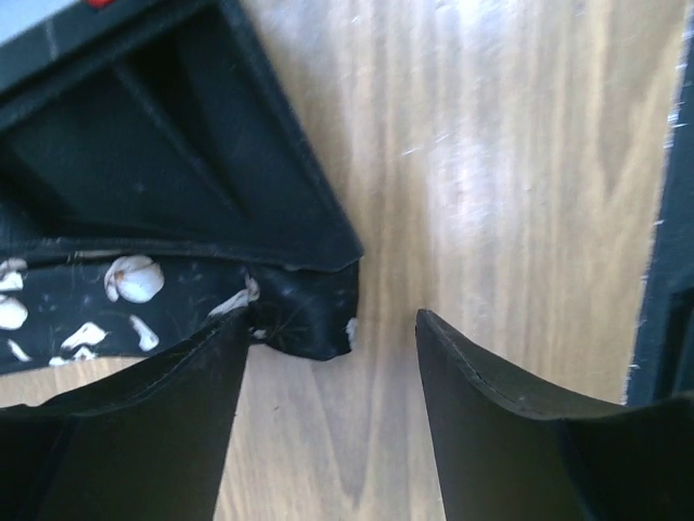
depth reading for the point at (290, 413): 16.7 cm
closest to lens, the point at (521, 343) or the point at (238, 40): the point at (238, 40)
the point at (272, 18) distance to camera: 12.9 cm
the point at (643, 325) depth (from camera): 15.3 cm
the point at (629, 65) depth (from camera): 12.9 cm
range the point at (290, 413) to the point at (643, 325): 13.6 cm
